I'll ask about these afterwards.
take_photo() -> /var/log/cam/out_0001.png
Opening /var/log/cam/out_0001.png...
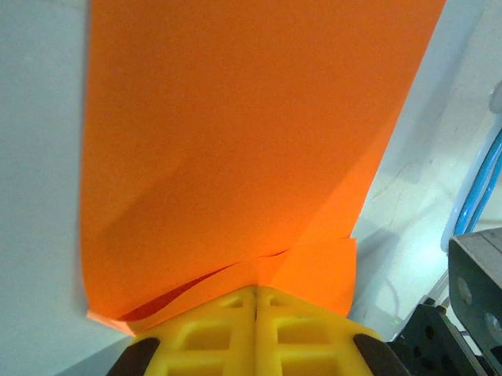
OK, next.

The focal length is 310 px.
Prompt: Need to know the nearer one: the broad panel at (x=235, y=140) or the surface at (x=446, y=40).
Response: The broad panel at (x=235, y=140)

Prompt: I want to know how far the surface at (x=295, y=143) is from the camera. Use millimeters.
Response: 79 mm

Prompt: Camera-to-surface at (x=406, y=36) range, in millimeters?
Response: 95 mm

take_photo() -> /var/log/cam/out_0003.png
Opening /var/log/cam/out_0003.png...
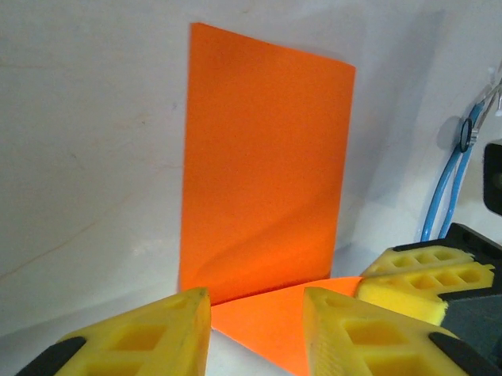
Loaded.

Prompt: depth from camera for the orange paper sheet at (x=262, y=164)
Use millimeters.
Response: 133 mm

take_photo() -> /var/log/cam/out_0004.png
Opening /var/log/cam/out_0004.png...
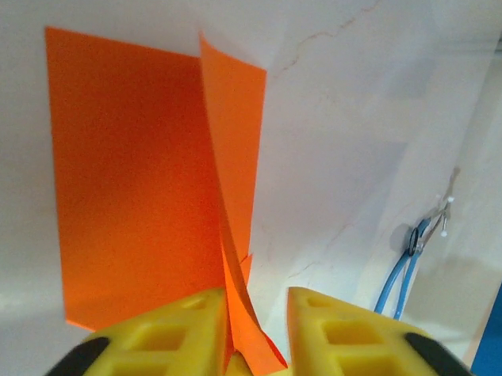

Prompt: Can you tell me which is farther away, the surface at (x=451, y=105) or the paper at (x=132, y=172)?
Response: The surface at (x=451, y=105)

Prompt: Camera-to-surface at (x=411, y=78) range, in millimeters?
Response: 307 mm

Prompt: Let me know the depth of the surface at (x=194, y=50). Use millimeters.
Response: 125 mm

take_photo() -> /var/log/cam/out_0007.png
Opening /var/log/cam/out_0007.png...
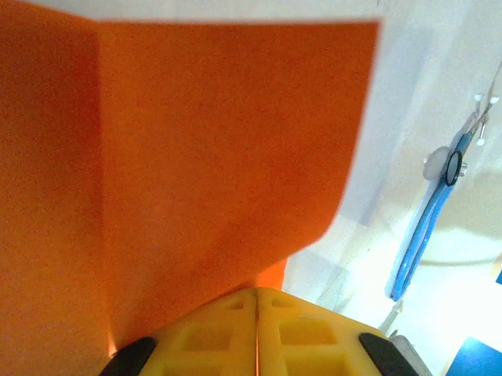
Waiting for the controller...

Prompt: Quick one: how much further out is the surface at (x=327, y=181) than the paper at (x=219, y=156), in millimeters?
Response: 45 mm

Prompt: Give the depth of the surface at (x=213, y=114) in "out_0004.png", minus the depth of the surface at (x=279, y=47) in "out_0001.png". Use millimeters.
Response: 75 mm

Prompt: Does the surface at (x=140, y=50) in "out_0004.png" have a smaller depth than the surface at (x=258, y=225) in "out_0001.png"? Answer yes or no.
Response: No

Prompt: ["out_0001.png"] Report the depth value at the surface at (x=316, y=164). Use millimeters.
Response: 89 mm

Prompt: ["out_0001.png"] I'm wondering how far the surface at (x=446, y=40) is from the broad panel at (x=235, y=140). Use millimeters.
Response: 118 mm

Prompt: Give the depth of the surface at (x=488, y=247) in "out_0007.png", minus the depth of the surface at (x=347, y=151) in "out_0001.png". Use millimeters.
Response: 470 mm

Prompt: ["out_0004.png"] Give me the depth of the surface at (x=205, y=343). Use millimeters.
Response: 64 mm

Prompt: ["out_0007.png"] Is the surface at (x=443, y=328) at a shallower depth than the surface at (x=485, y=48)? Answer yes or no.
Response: No

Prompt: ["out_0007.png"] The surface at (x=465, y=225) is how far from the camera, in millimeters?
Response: 586 mm

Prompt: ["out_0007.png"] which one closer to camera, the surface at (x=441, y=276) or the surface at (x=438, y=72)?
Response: The surface at (x=438, y=72)

